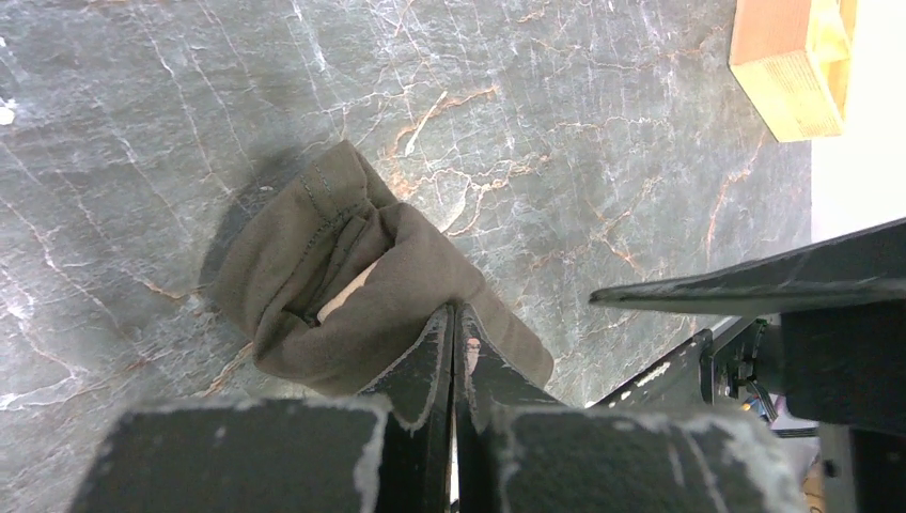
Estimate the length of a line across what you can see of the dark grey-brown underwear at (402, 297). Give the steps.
Actual size ≈ 5.7 cm
Edges: (311, 388), (454, 246)
Size in the image = sqrt((454 - 311)^2 + (388 - 246)^2) = 202 px
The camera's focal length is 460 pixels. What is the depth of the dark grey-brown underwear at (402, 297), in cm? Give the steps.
Distance from the camera = focal length * actual size / size in the image = 460 * 5.7 / 202 = 13.0 cm
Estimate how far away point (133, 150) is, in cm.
11.8
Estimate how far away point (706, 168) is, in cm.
35.8
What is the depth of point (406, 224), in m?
0.133
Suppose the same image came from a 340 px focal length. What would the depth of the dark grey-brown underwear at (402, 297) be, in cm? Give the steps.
Distance from the camera = focal length * actual size / size in the image = 340 * 5.7 / 202 = 9.6 cm
